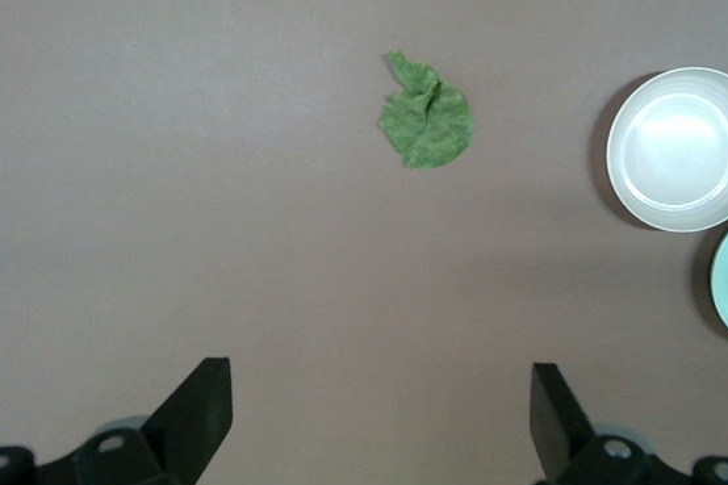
Measure the width of the lettuce from the image.
1: 11cm
2: 7cm
1: 11cm
So how far away from us is the lettuce in this picture?
1: 31cm
2: 62cm
2: 62cm
